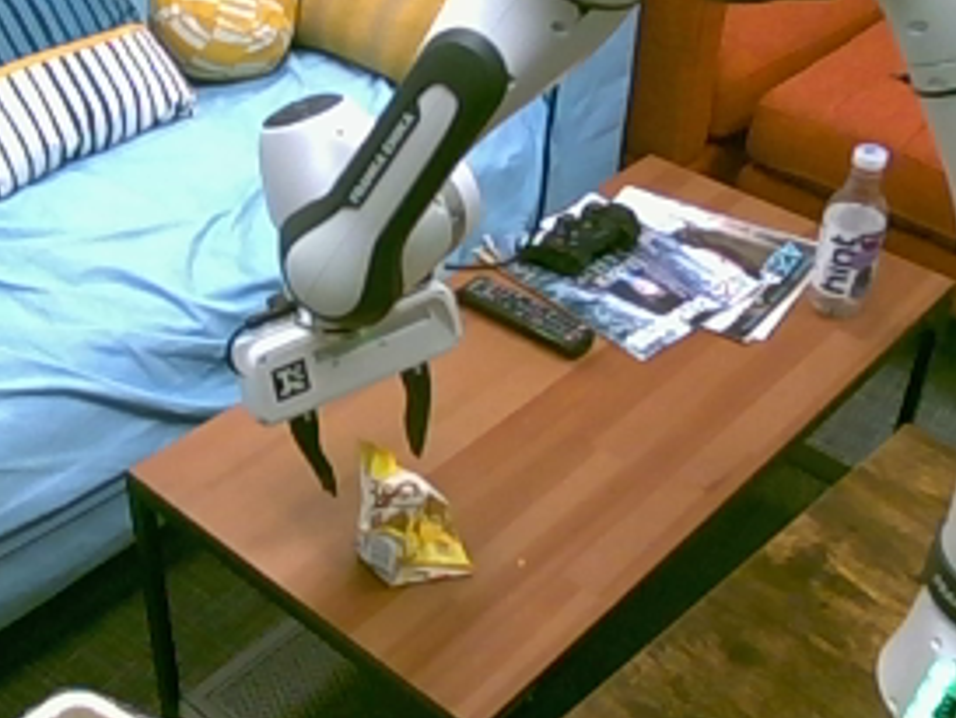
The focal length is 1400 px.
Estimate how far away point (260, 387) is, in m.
1.14
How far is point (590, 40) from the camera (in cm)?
89.8
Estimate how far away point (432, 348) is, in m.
1.21
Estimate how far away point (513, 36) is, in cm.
88.3
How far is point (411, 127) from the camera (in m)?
0.92
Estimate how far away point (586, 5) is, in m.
0.87
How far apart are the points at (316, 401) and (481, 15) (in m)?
0.41
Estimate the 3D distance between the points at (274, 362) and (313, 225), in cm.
19.5
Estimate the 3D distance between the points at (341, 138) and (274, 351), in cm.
19.0
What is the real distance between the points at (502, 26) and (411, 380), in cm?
41.8
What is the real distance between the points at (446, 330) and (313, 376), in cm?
12.7
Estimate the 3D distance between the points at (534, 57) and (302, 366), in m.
0.38
